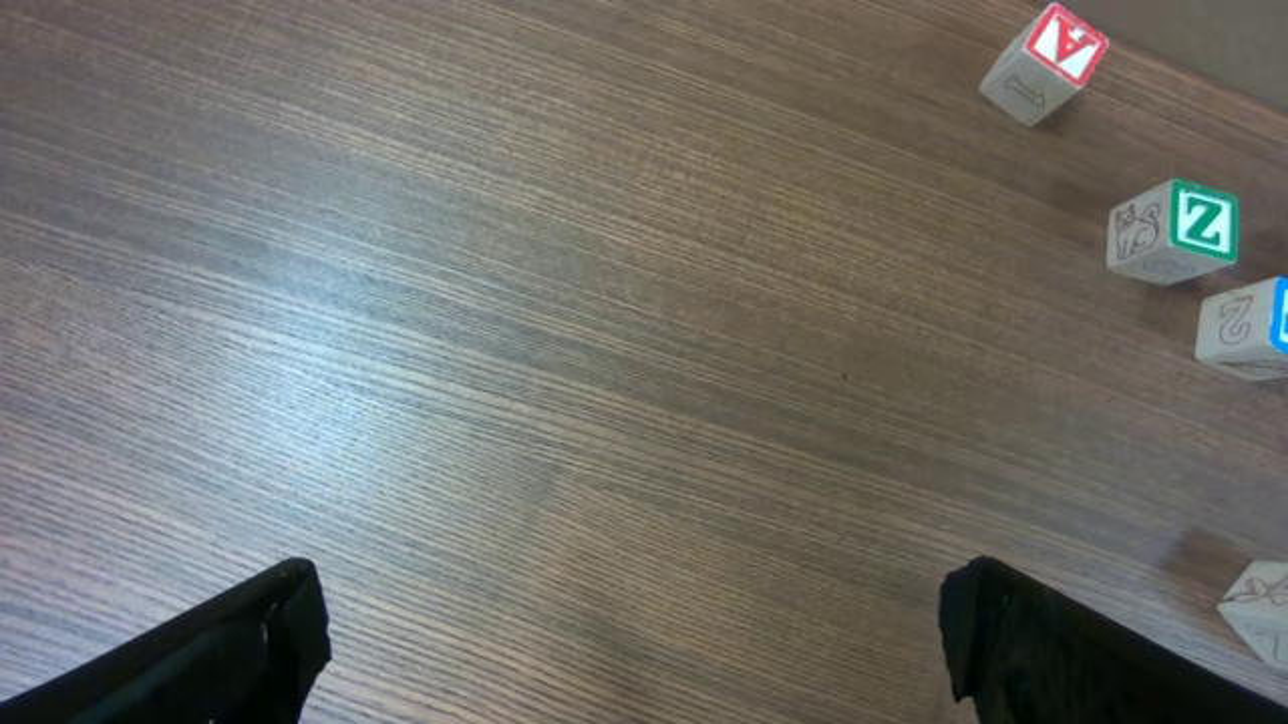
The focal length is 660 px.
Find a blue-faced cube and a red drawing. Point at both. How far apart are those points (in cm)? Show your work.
Blue-faced cube: at (1240, 344), depth ≈ 25.9 cm
Red drawing: at (1067, 43), depth ≈ 26.5 cm
Offset in the image plane ≈ 14.0 cm
Depth offset = 26.5 - 25.9 = 0.6 cm
Distance = sqrt(offset in the image plane^2 + depth offset^2) = sqrt(14.0^2 + 0.6^2) = 14.0 cm
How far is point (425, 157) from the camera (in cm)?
25.4
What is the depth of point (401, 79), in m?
0.26
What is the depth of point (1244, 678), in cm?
25.2
